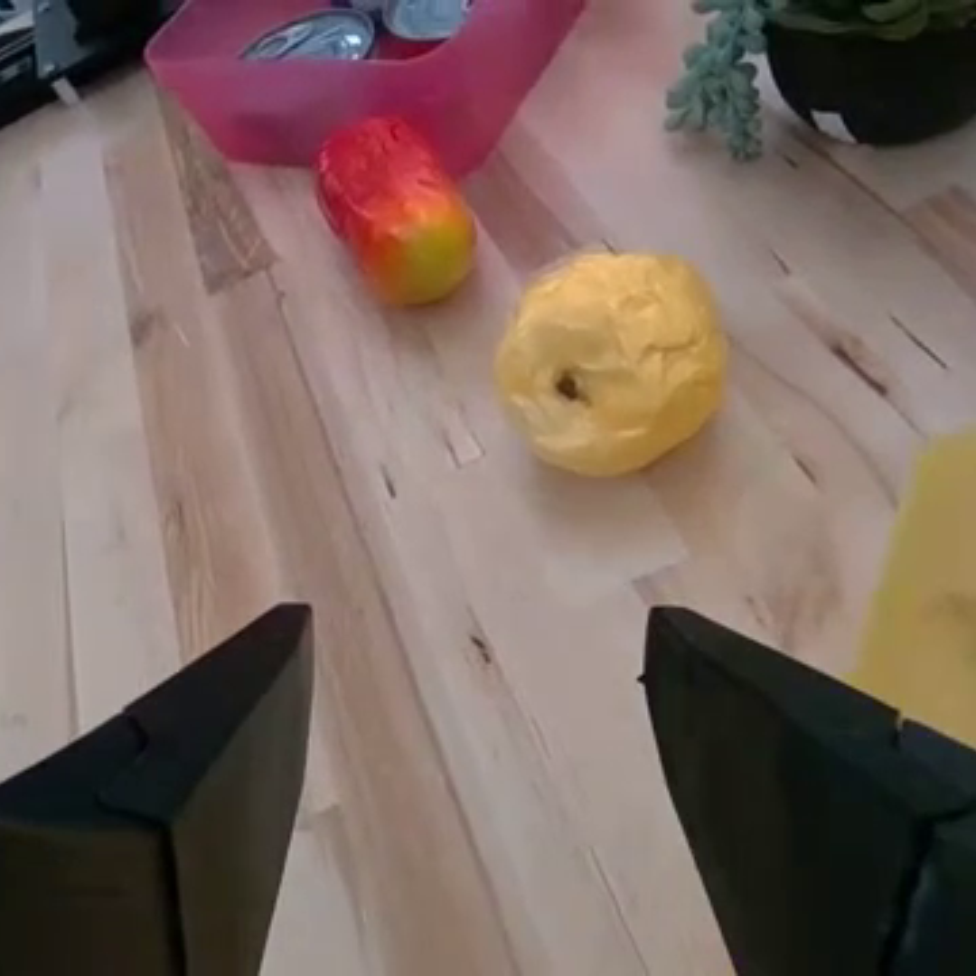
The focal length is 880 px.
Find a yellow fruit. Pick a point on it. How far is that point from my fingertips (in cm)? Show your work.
Where the fingertips would meet: pixel (483, 644), depth ≈ 10.9 cm
Yellow fruit: pixel (608, 370), depth ≈ 26.1 cm
Forward = object depth - fingertip depth = 26.1 - 10.9 = 15.2 cm
Right of the fingertips ≈ 5.2 cm
Down from the fingertips ≈ -5.5 cm
Straight-line distance = √(forward² + right² + down²) = √(15.2² + 5.2² + (-5.5)²) = 17.0 cm
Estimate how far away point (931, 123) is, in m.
0.323
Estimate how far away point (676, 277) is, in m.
0.263
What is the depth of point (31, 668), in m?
0.340
